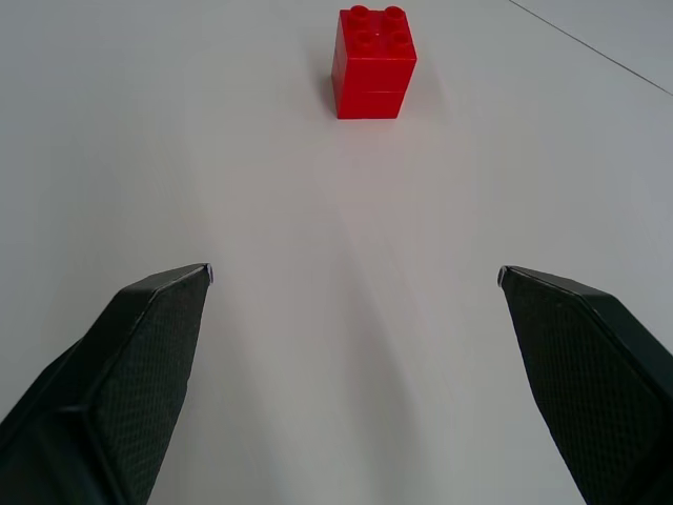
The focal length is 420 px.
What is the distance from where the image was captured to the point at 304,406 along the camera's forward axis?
0.139 meters

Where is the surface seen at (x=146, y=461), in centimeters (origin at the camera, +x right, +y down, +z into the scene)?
(-3.0, 3.4, 6.6)

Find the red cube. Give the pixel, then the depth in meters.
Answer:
[373, 62], 0.174 meters

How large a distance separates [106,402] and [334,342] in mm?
101

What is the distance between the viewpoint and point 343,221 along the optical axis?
17.6cm

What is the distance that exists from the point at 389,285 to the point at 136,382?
0.113 m

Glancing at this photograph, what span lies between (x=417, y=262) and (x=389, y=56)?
8.7 centimetres

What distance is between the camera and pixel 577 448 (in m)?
0.070

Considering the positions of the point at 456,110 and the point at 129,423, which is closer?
the point at 129,423

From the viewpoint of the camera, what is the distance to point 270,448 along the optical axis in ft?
0.428

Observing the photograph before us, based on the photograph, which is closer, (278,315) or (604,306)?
(604,306)

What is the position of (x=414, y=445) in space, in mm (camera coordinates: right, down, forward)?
(28, 64, 136)

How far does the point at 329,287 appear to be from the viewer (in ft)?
0.526

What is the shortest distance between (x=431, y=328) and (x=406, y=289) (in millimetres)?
18

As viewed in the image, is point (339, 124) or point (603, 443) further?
point (339, 124)

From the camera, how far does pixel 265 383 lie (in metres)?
0.140

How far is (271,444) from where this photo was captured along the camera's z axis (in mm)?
131

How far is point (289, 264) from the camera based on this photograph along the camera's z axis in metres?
0.163
